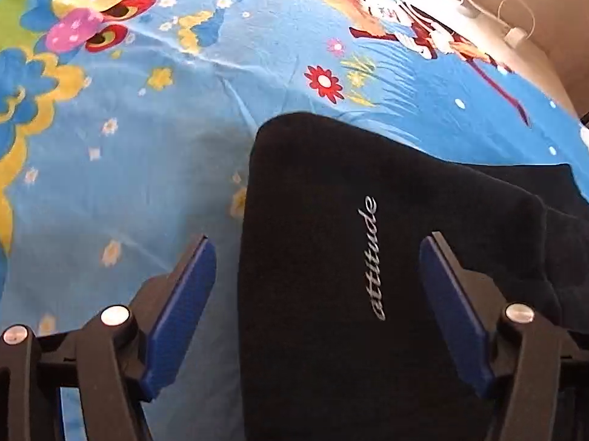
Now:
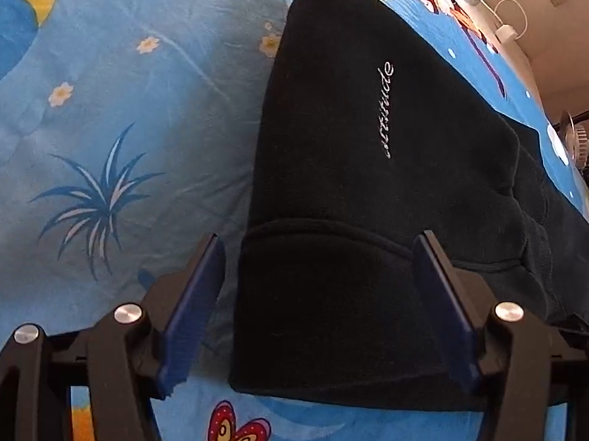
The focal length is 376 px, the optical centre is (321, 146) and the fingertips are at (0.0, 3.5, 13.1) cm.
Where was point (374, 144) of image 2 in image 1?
[366, 310]
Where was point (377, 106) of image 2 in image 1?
[363, 260]
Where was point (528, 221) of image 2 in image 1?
[566, 294]
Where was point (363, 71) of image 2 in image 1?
[343, 220]
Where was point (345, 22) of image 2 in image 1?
[312, 166]
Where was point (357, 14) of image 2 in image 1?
[323, 149]
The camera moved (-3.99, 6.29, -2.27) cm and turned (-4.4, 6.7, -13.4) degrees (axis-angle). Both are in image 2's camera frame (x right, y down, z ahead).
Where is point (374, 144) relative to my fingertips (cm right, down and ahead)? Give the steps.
In image 1: (366, 310)
Lens distortion: too large to triangulate
Depth by eye ~ 17.9 cm
Right of the camera = (x - centre x) * depth / focal length = (374 - 321) * 17.9 / 376 = 2.5 cm
Down from the camera = (y - centre y) * depth / focal length = (144 - 146) * 17.9 / 376 = -0.1 cm
From the fingertips = (right, down, depth) - fingertips = (2.5, -0.1, 17.9) - (0.0, 3.5, 13.1) = (2.5, -3.6, 4.8) cm
Between the fingers? no
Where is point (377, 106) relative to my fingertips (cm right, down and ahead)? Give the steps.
In image 1: (363, 260)
Lens distortion: small
Without the rotation = (363, 260) rotated by (4.4, -6.7, 13.4) degrees = (295, 231)
Disparity in y = 231 - 106 = 125 px
Pixels from centre = 231 - 146 = 85 px
Depth = (focal length * move down - pixels from centre * move ahead) / disparity = (376 * 6.29 - 85 * (-2.27)) / 125 = (2365.04 - (-192.95)) / 125 = 2557.99 / 125 = 20.5 cm
Right of the camera = (x - centre x) * depth / focal length = (377 - 321) * 20.5 / 376 = 3.1 cm
Down from the camera = (y - centre y) * depth / focal length = (106 - 146) * 20.5 / 376 = -2.2 cm
From the fingertips = (right, down, depth) - fingertips = (3.1, -2.2, 20.5) - (0.0, 3.5, 13.1) = (3.1, -5.7, 7.4) cm
Between the fingers? no
